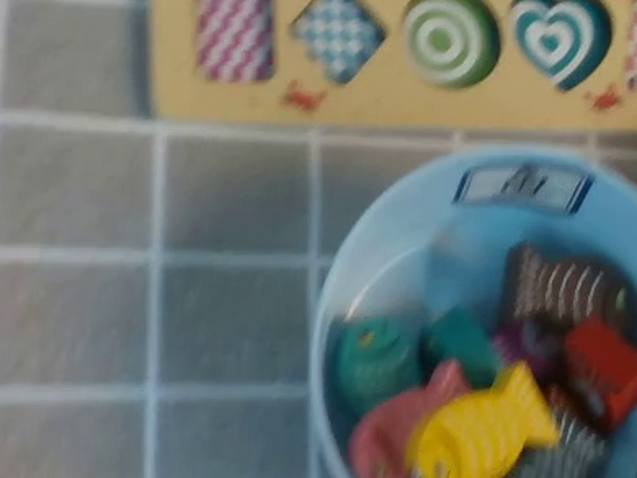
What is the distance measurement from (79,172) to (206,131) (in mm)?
42

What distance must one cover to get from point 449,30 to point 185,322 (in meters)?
0.130

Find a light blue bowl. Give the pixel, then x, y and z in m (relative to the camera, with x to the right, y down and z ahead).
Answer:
(369, 261), at (0.016, 0.007, 0.299)

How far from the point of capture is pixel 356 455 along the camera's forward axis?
28.2cm

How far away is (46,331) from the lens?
0.304m

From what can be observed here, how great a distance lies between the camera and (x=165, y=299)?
0.312 metres

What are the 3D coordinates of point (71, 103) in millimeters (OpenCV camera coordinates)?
(-78, -43, 321)

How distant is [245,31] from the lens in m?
0.334

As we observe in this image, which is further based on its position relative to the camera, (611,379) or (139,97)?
(139,97)

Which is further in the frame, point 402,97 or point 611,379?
point 402,97

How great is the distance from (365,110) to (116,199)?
0.280 feet

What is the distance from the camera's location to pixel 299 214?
1.070ft

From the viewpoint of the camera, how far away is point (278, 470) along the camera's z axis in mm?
307

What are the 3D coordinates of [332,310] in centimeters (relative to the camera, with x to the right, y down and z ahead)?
(0.4, 2.1, 28.4)

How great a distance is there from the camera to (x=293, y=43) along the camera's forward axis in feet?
1.091

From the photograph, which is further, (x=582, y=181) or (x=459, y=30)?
(x=459, y=30)

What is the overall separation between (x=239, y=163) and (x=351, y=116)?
40mm

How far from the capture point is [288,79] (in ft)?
1.078
